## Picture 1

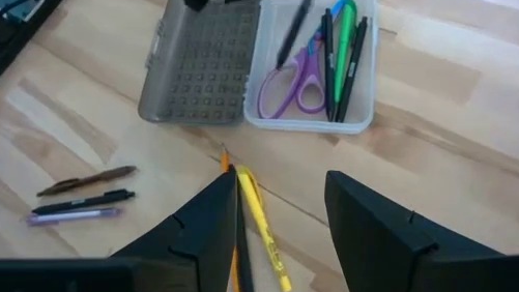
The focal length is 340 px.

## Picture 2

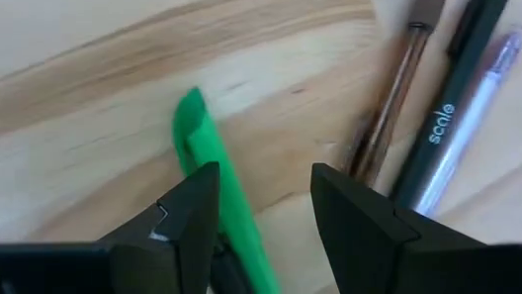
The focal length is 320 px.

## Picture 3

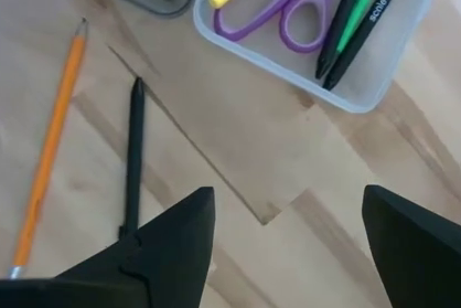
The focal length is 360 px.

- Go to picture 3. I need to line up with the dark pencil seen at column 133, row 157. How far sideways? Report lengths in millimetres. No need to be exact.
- 101 millimetres to the left
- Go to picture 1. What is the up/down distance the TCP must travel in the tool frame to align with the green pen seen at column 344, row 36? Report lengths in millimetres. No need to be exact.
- 24 millimetres up
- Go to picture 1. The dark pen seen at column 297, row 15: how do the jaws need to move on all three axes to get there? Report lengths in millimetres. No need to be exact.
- 41 millimetres to the right, 47 millimetres up, 362 millimetres forward
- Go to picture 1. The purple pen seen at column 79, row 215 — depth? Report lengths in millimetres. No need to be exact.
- 405 millimetres
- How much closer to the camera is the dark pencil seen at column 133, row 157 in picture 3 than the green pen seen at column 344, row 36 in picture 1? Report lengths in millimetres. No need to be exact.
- 141 millimetres
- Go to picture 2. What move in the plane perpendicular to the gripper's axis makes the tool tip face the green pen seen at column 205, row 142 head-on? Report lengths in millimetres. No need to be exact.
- 22 millimetres to the left, 9 millimetres up
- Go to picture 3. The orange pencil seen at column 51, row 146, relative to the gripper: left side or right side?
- Left
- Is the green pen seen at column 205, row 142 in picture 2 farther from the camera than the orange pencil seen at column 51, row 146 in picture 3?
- Nope
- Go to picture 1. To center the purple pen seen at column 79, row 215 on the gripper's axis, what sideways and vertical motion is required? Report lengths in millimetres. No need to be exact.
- 226 millimetres to the left, 179 millimetres down
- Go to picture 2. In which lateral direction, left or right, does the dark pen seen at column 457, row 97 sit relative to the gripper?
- Right
